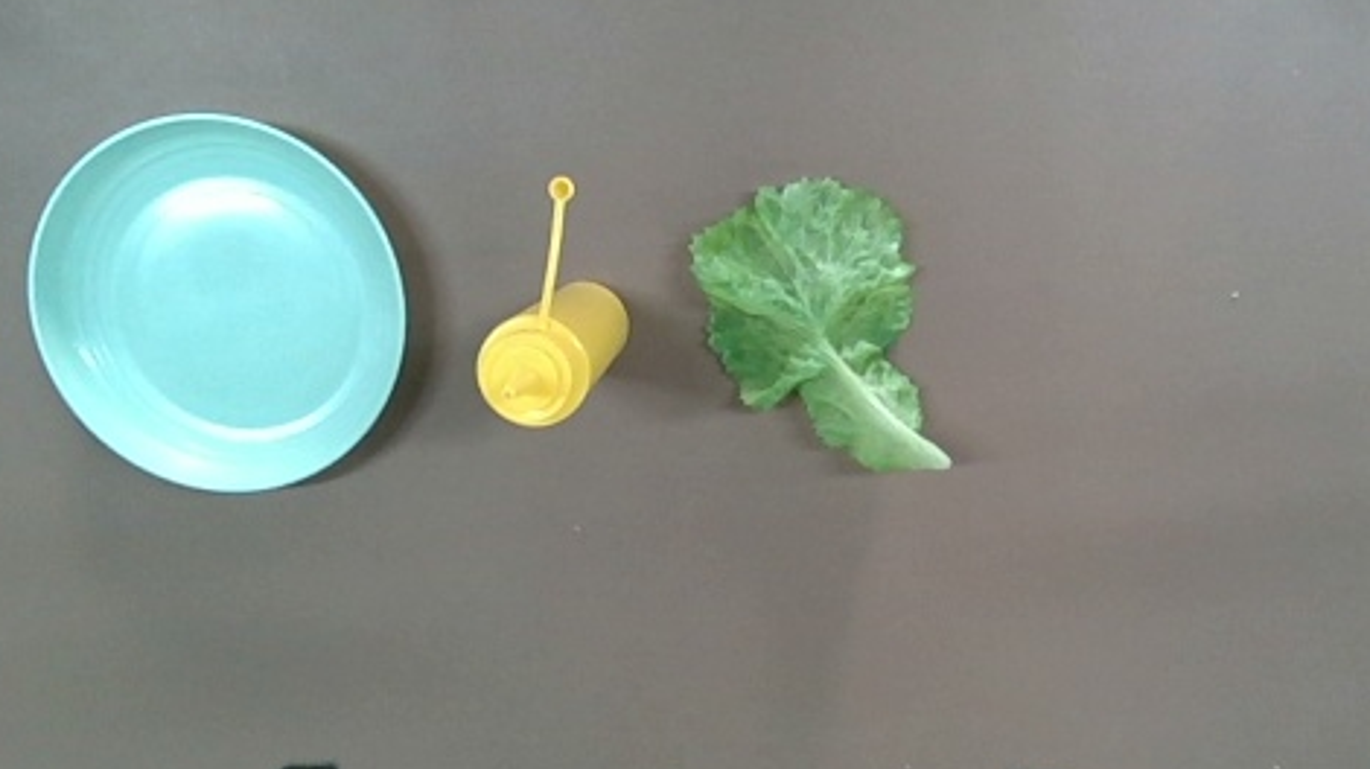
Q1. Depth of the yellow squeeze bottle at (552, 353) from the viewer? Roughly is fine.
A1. about 46 centimeters

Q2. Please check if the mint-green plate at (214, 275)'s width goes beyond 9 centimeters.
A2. yes

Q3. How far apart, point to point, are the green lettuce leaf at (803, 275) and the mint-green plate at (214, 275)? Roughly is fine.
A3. about 32 centimeters

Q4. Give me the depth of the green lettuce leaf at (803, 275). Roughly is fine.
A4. about 59 centimeters

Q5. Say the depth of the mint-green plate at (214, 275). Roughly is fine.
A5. about 60 centimeters

